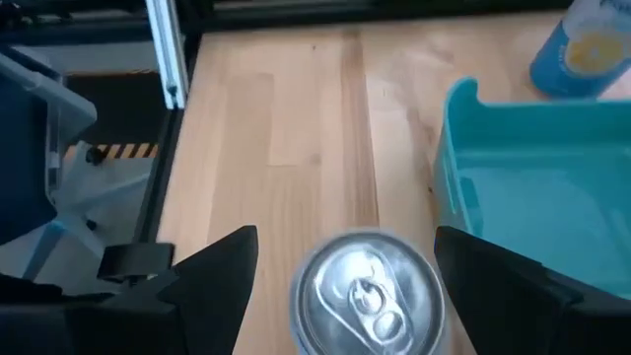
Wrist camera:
<question>how far left-right is the silver-and-blue soda can seen at <582, 62> relative to the hand
Give it in metres. A rough figure will do. Return JSON. Use signs: + is right.</question>
<answer>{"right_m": 0.20}</answer>
<question>How far forward along the tool axis does the blue bin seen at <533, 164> sit relative to the gripper's fingertips? Give it in metres. A rough figure will do. Return JSON.</question>
<answer>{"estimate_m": 0.16}</answer>
<question>From the jaws, how far left or right is the blue bin? Give it in metres. A rough figure will do. Return JSON. Positive means right.</question>
<answer>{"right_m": 0.17}</answer>
<question>What is the remaining forward travel for the fingers to reach the silver-and-blue soda can seen at <582, 62>? Give it in metres. A rough figure will do. Return JSON.</question>
<answer>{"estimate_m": 0.18}</answer>
